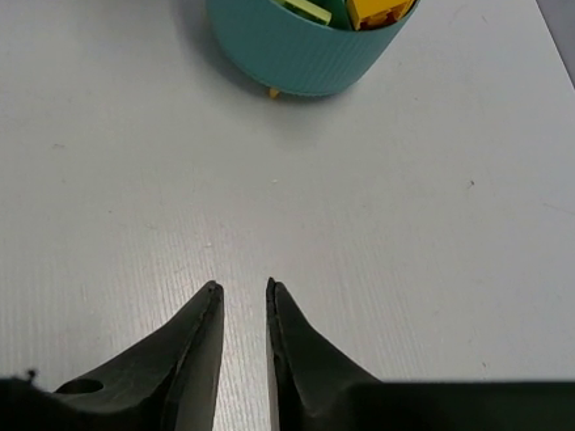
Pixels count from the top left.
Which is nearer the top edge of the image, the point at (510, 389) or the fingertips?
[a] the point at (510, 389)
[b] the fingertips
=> [b]
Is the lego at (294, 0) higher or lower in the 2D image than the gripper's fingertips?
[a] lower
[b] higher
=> [b]
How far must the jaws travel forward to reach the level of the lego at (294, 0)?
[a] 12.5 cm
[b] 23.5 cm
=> [b]
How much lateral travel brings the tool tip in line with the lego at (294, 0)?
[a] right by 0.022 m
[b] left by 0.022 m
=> [a]
